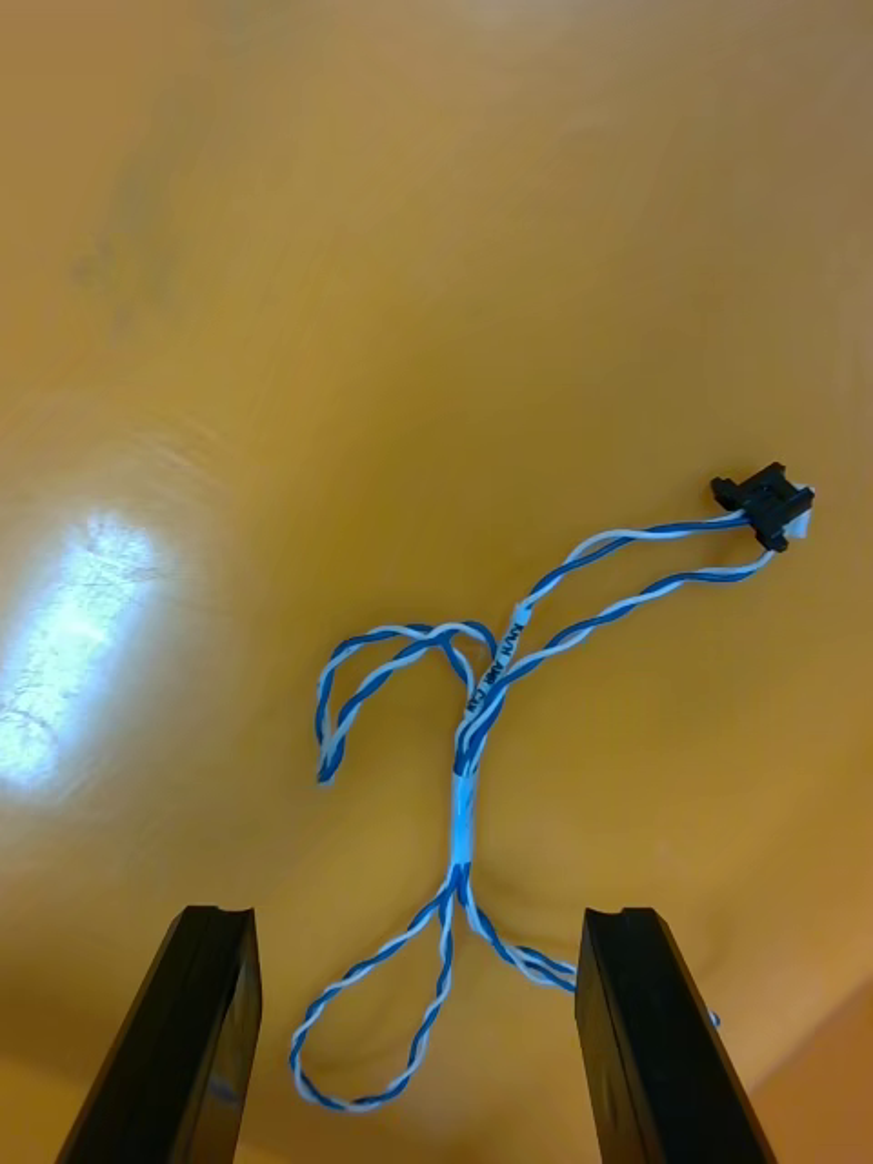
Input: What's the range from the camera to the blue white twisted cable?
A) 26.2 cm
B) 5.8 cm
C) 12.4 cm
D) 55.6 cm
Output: C) 12.4 cm
